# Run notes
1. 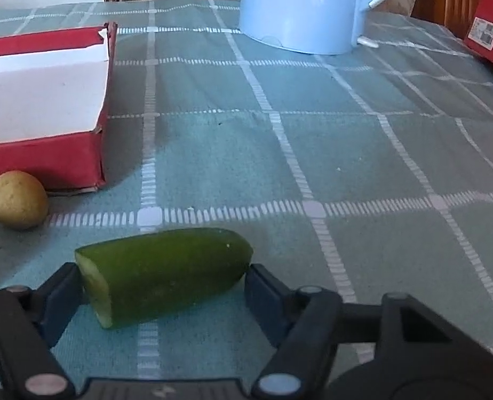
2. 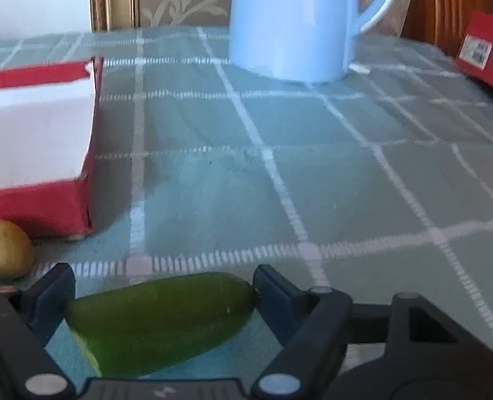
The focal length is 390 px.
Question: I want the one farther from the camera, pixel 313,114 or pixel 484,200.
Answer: The more distant is pixel 313,114.

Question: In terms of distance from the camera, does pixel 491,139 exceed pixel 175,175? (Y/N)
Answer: Y

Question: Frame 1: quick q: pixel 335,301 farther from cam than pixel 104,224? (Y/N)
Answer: N

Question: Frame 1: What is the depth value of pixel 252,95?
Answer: Close to 32.0 centimetres.

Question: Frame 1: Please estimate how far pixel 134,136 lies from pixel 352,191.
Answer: My estimate is 14.4 centimetres.

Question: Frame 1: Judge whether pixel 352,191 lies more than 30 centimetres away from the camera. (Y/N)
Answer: N

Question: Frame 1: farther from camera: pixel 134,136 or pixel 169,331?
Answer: Pixel 134,136 is deeper.

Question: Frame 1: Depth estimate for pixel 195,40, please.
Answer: Approximately 41.3 centimetres.

